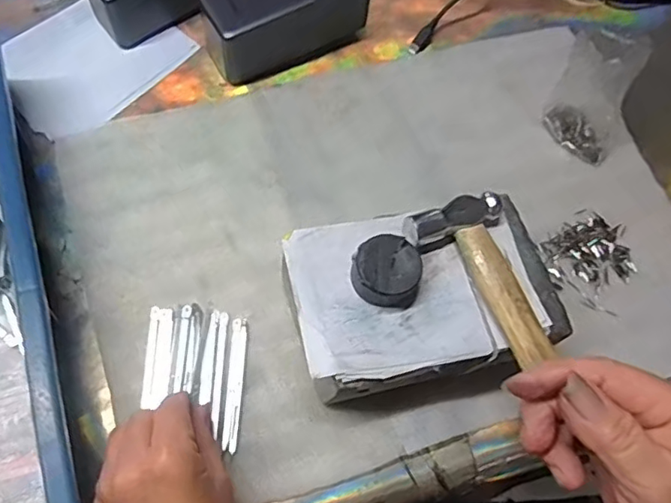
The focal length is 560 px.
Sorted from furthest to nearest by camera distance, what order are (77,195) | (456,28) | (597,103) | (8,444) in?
(456,28), (597,103), (77,195), (8,444)

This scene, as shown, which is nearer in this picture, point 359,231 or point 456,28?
point 359,231

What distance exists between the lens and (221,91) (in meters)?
0.463

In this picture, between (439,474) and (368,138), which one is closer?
(439,474)

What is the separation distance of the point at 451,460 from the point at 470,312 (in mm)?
103

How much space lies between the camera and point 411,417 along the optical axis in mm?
370

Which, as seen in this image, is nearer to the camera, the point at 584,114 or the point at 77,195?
the point at 77,195

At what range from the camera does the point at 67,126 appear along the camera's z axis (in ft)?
1.405

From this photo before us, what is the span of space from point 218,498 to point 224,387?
3.86 inches

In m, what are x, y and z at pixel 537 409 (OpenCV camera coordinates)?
(0.095, 0.077, 0.274)

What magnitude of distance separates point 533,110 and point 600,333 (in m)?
0.185

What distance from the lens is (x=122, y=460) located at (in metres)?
0.264

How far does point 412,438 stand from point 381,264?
121mm

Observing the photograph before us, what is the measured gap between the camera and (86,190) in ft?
1.343

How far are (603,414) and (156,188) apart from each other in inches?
12.78

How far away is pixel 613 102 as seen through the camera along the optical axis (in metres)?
0.456

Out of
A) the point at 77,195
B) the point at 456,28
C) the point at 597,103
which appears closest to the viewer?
the point at 77,195

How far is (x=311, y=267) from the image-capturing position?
0.343m

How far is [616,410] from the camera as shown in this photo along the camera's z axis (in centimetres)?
24.7

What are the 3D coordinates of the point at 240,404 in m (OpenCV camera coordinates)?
(-0.064, 0.102, 0.359)

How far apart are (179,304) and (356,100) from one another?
0.730ft

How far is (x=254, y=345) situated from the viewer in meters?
0.380

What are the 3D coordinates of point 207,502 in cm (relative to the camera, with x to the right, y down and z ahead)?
(-6.4, 12.6, 26.3)
